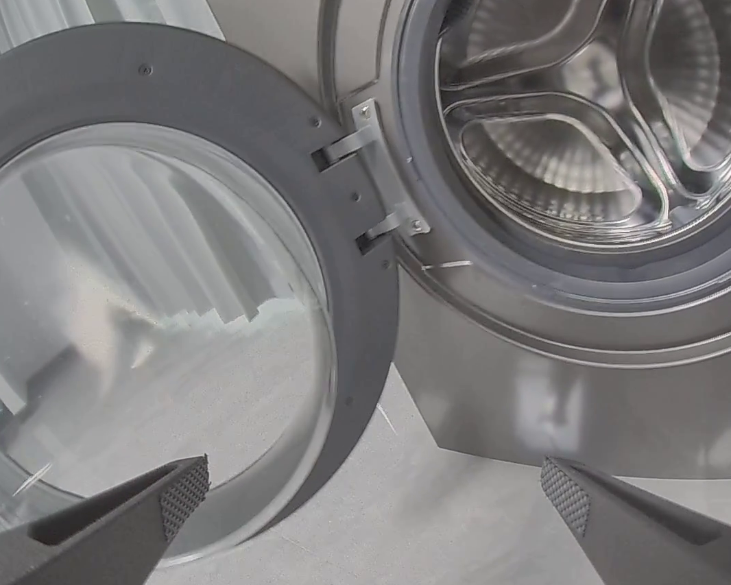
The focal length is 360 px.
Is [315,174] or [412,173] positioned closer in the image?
[315,174]

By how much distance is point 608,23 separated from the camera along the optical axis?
32.4 cm

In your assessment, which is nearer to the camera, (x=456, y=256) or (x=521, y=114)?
(x=456, y=256)

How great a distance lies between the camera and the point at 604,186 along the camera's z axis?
45.3cm

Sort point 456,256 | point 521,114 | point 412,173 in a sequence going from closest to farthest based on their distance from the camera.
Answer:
point 412,173
point 456,256
point 521,114

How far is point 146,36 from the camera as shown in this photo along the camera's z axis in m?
0.186

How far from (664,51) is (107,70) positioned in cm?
58.9

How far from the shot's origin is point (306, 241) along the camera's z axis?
0.892 feet

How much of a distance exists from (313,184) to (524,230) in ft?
0.718

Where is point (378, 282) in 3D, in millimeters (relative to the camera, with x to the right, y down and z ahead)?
(11, -8, 308)

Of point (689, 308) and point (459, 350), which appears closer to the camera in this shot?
point (689, 308)

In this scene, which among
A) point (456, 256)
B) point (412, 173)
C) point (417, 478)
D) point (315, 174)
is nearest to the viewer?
point (315, 174)

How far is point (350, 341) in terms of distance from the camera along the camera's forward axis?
12.09 inches

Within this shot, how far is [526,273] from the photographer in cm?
30.2

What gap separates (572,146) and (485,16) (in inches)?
8.87

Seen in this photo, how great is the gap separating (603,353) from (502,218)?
166mm

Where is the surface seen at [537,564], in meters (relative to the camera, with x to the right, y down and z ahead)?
(0.217, 0.347, 0.359)

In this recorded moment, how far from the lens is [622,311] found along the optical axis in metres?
0.266

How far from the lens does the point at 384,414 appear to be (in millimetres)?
720

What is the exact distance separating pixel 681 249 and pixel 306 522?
665mm

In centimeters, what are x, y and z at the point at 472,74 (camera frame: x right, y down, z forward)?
(15.9, -32.4, 46.5)

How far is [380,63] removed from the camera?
0.258 metres

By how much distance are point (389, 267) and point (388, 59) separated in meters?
0.175
